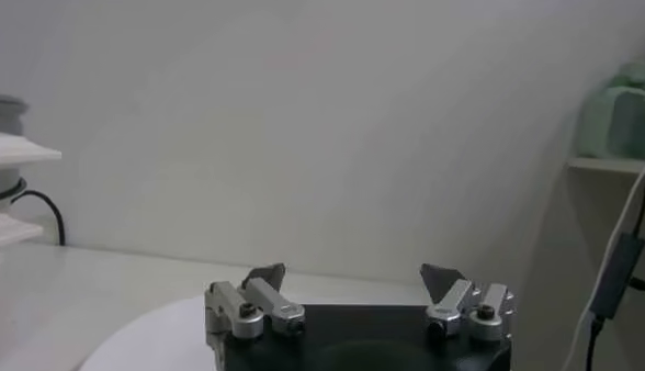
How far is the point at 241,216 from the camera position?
60.3cm

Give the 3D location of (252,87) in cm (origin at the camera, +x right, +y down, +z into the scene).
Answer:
(-11.0, -15.5, 57.3)

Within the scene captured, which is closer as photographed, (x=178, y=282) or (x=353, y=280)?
(x=178, y=282)

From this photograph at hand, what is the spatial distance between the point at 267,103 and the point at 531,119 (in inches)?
18.16

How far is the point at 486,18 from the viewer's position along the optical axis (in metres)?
0.58

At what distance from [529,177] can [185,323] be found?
602 millimetres

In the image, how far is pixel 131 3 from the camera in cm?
54.6

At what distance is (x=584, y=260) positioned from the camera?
2.207 ft

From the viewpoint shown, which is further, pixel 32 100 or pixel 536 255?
pixel 536 255

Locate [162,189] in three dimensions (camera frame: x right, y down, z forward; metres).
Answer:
(-0.256, 0.006, 0.587)

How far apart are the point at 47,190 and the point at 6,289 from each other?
186 mm

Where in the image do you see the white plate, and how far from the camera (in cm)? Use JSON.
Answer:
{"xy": [148, 345], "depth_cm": 34.5}

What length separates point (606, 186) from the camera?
653 millimetres

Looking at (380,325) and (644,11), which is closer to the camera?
(380,325)

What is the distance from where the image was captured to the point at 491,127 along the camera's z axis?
2.018 ft

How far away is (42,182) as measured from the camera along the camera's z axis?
0.57 m

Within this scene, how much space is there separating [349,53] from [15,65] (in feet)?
1.66

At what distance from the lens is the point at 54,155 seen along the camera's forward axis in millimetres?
284
